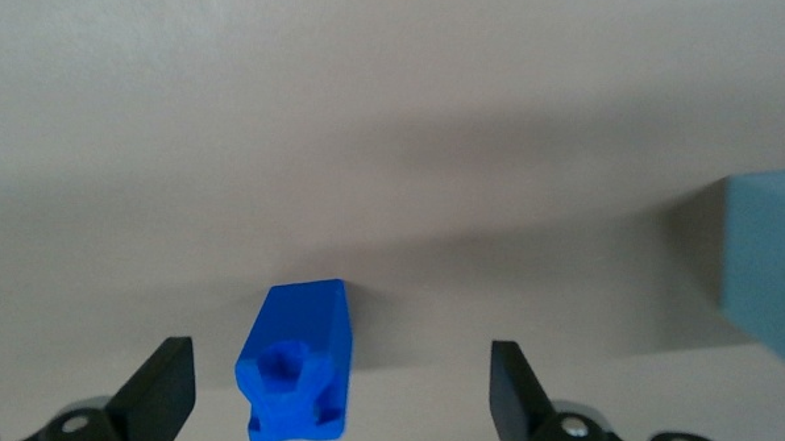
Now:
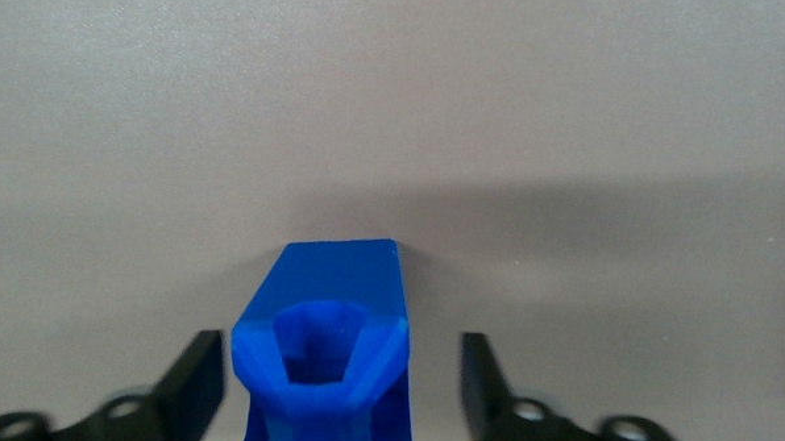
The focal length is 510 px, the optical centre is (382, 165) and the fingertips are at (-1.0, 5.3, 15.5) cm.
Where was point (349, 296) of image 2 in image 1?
[304, 337]
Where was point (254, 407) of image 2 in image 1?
[252, 404]
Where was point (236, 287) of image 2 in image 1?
[237, 316]
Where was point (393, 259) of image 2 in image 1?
[337, 299]
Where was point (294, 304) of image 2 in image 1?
[271, 345]
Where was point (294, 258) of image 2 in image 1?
[274, 301]
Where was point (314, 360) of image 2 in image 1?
[282, 374]
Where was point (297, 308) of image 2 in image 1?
[272, 347]
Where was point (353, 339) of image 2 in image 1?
[305, 363]
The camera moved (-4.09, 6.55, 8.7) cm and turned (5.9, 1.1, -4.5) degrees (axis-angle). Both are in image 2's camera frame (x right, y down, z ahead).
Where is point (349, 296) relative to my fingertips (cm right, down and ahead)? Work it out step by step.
In image 1: (304, 337)
Lens distortion: small
With the camera's turn undone = (304, 337) rotated by (-5.9, -1.1, 4.5) degrees = (275, 391)
Parallax in y = 391 - 296 = 95 px
Pixels from centre = 391 - 165 = 226 px
Depth = (focal length × move down - pixels from centre × move ahead) / parallax = (510 × 6.55 - 226 × 8.7) / 95 = (3340.5 - 1966.2) / 95 = 1374.3 / 95 = 14.5 cm
Right of the camera = (x - centre x) × depth / focal length = (349 - 382) × 14.5 / 510 = -0.9 cm
Down from the camera = (y - centre y) × depth / focal length = (296 - 165) × 14.5 / 510 = 3.7 cm
Offset = (right, down, depth) - fingertips = (-0.9, 3.7, 14.5) - (-1.0, 5.3, 15.5) = (0.1, -1.6, -1.0) cm
If I closed now, would that point be between the fingertips? maybe
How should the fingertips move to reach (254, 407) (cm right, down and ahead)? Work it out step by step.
In image 1: (252, 404)
Lens distortion: small
With the camera's turn undone = (252, 404) rotated by (-5.9, -1.1, 4.5) degrees = (212, 461)
Parallax in y = 461 - 407 = 54 px
Pixels from centre = 461 - 165 = 296 px
Depth = (focal length × move down - pixels from centre × move ahead) / parallax = (510 × 6.55 - 296 × 8.7) / 54 = (3340.5 - 2575.2) / 54 = 765.3 / 54 = 14.2 cm
Right of the camera = (x - centre x) × depth / focal length = (254 - 382) × 14.2 / 510 = -3.6 cm
Down from the camera = (y - centre y) × depth / focal length = (407 - 165) × 14.2 / 510 = 6.7 cm
Offset = (right, down, depth) - fingertips = (-3.6, 6.7, 14.2) - (-1.0, 5.3, 15.5) = (-2.6, 1.4, -1.3) cm
If I closed now, would that point be between the fingertips? maybe
